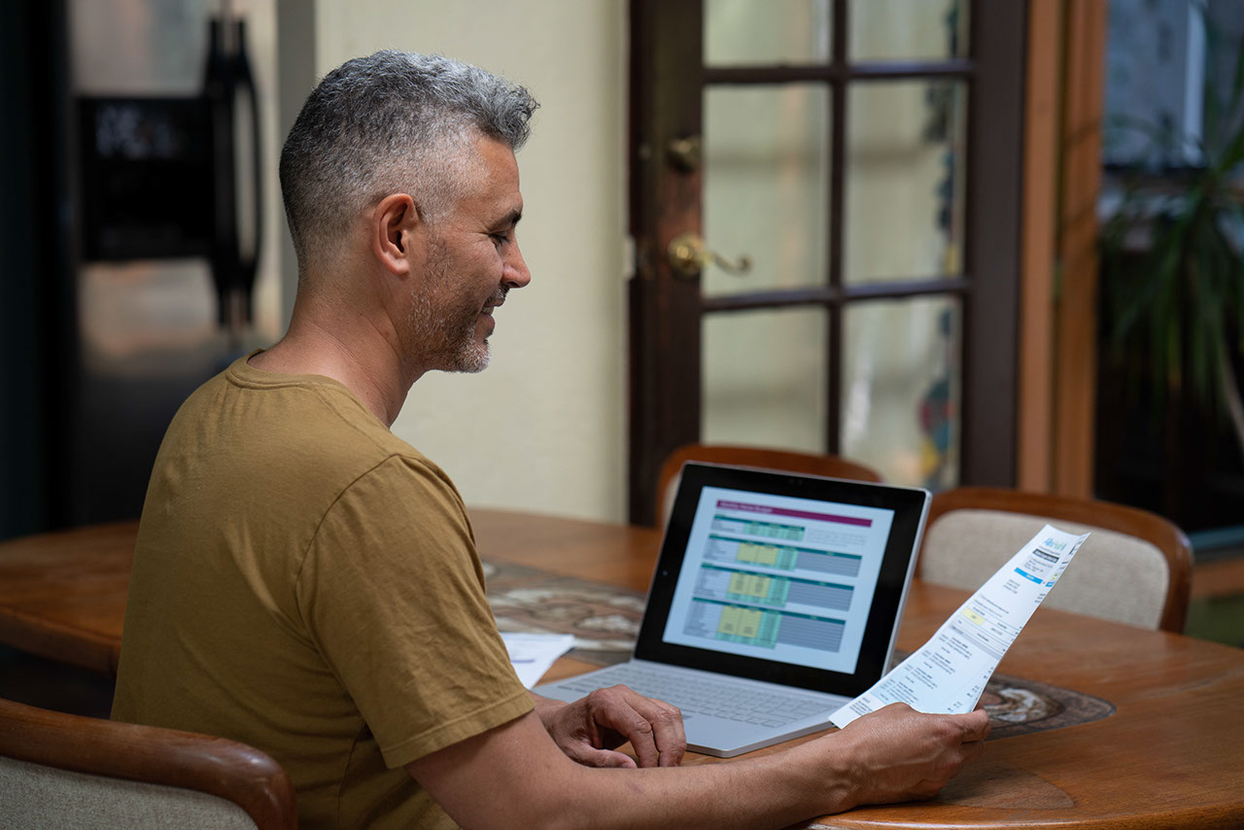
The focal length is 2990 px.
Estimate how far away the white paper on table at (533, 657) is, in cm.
326.0
